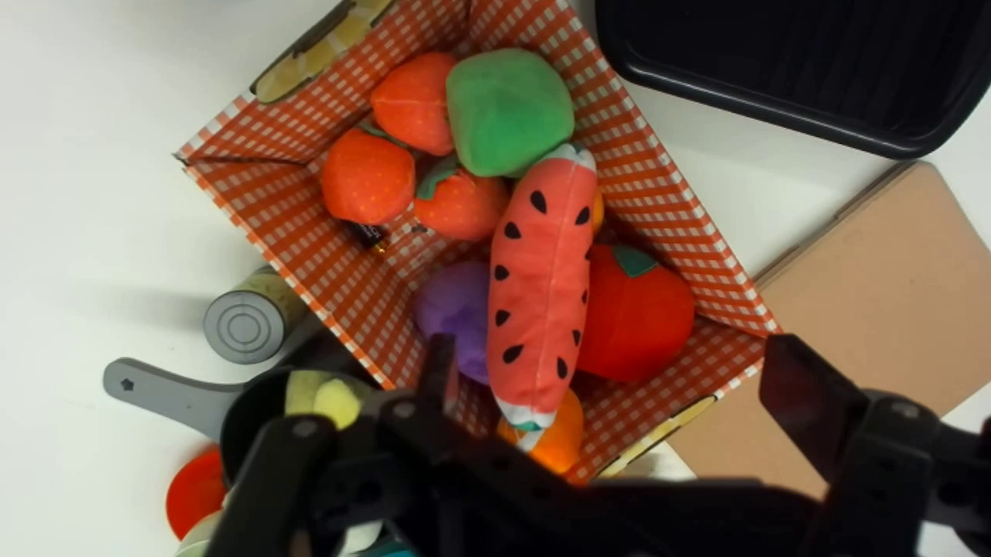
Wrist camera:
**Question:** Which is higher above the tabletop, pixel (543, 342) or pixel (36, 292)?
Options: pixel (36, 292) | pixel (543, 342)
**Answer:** pixel (543, 342)

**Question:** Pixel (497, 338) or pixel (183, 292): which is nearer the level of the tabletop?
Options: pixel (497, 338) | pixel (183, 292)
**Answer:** pixel (183, 292)

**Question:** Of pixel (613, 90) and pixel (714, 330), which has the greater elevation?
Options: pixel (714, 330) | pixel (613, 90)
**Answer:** pixel (613, 90)

